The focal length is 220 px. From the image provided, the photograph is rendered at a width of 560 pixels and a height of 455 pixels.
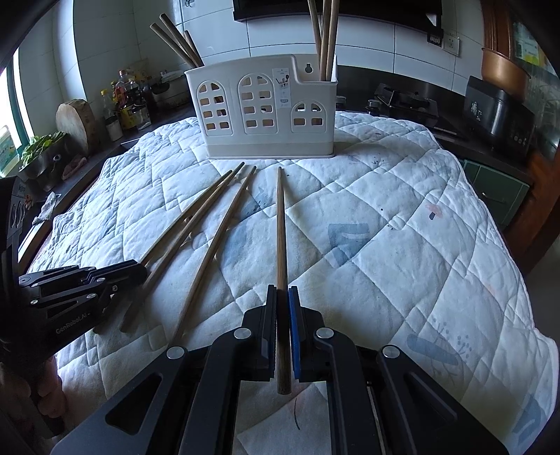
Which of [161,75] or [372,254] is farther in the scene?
[161,75]

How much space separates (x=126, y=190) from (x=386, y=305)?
1.223ft

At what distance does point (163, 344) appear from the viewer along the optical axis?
125 mm

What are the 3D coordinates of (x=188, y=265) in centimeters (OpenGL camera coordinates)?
(-7.7, -2.3, -17.1)

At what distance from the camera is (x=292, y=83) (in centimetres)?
20.2

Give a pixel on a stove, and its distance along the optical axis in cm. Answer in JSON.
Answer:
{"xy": [403, 102], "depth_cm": 53.4}

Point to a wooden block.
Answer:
[75, 121]

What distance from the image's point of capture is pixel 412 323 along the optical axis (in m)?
0.122

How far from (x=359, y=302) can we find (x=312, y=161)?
0.636ft

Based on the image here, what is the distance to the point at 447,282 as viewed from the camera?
0.137 meters

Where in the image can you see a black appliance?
(497, 116)

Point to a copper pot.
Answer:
[501,70]

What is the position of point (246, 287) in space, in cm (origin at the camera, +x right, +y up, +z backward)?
(-2.4, -3.6, -15.5)

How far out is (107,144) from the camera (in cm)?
63.8

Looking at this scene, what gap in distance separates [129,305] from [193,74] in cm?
27.1

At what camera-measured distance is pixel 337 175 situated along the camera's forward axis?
244mm

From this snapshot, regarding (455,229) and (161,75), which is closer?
(455,229)

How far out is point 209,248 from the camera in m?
0.177

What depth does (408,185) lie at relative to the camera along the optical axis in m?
0.225

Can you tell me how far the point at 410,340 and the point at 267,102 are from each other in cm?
27.8
